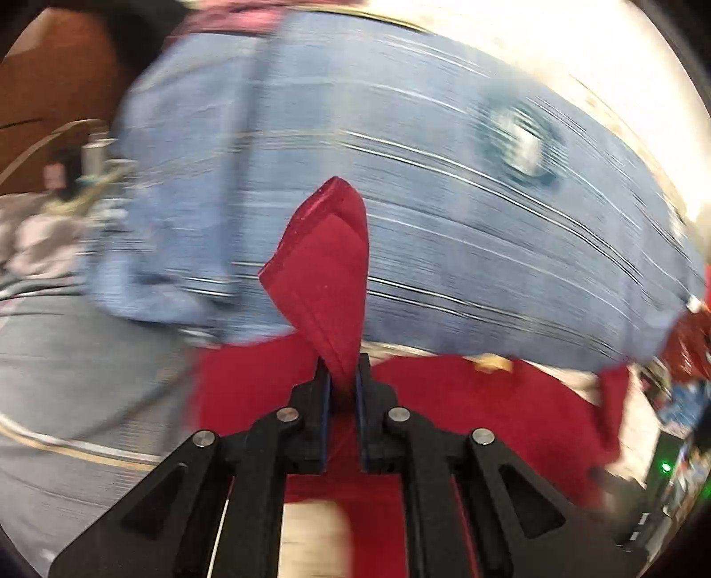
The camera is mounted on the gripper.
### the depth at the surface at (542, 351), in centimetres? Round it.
34 cm from the camera.

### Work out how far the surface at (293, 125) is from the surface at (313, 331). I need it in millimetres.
The distance is about 266 mm.

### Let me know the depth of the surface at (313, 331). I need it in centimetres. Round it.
Roughly 9 cm.

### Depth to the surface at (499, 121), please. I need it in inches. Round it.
Roughly 10 in.

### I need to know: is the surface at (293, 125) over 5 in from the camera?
Yes

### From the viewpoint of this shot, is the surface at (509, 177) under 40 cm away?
Yes

